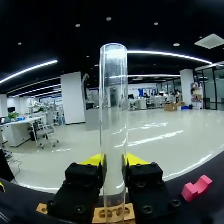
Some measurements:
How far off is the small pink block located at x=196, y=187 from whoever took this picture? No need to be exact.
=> 17 cm
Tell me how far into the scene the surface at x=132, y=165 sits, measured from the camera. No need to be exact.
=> 8 cm
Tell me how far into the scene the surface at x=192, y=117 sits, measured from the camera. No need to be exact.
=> 378 cm
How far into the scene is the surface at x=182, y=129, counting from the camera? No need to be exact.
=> 275 cm
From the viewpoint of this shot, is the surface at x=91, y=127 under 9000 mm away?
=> yep
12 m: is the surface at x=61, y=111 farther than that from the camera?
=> nope
